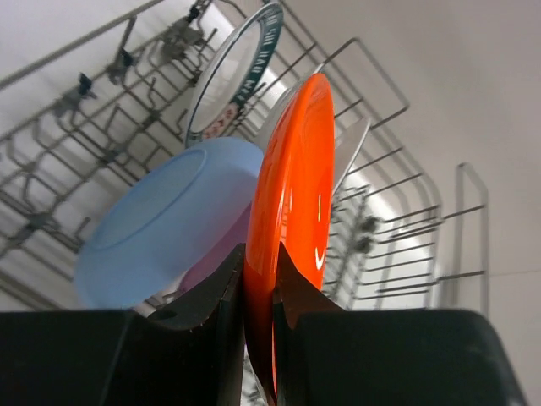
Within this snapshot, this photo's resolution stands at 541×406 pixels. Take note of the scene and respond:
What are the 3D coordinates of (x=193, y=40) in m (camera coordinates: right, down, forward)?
(-0.119, -0.248, 0.498)

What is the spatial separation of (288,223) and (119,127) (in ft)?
1.103

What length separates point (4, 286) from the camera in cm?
30.9

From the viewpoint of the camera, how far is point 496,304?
2.355 ft

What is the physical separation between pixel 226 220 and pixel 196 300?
5.55 inches

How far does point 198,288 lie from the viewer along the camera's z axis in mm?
92

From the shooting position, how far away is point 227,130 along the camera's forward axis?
0.476 metres

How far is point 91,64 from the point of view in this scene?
16.79 inches

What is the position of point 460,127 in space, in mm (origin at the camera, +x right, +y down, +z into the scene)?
(322, -134, 567)

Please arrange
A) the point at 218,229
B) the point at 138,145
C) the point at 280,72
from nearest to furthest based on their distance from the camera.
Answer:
1. the point at 218,229
2. the point at 138,145
3. the point at 280,72

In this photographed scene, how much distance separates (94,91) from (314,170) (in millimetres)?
349

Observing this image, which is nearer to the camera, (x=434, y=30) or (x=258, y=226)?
(x=258, y=226)

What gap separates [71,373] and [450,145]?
2.208 feet

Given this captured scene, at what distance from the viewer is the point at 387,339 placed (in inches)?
1.26

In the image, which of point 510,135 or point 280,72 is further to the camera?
point 280,72

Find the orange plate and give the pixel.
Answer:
(297,169)

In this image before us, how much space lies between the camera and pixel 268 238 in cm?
10.2

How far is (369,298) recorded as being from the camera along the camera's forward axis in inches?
23.97
